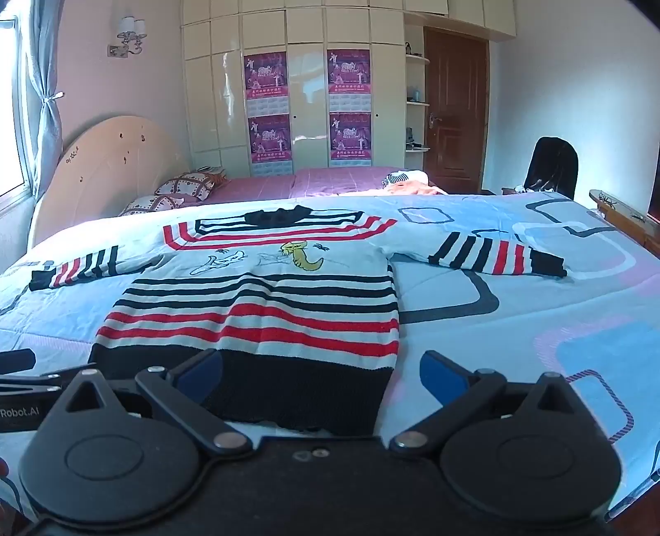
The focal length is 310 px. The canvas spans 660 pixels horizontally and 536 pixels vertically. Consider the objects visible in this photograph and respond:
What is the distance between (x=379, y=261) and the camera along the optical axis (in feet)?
1.50

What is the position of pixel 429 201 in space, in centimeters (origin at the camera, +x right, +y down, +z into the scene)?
(26.9, -21.1, 74.5)

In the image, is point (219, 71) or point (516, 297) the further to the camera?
point (219, 71)

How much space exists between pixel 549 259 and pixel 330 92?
2625mm

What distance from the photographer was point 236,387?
0.27m

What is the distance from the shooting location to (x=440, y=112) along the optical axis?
2.93 m

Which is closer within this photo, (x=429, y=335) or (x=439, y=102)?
(x=429, y=335)

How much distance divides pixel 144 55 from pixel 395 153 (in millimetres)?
2410

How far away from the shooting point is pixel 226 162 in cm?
267.5

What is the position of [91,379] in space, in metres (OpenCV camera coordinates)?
(-0.073, 0.031, 0.072)

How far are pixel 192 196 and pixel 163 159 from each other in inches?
21.64

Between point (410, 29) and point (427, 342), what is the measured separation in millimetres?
3470

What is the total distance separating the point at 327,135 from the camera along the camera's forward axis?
2630 millimetres

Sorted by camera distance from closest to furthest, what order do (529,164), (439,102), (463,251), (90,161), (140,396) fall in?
(140,396) < (463,251) < (90,161) < (529,164) < (439,102)

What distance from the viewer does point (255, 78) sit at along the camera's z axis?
2.26 meters

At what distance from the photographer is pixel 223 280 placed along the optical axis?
44.4 cm

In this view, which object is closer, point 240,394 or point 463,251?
point 240,394

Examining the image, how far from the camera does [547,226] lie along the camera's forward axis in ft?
1.88

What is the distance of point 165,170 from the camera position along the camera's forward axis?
6.645 ft

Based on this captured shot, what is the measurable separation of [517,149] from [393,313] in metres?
3.38

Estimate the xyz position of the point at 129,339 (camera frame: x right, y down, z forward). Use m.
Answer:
(-0.257, 0.075, 0.339)

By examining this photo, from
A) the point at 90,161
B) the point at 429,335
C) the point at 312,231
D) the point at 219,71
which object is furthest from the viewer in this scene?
the point at 219,71

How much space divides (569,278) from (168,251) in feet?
2.39
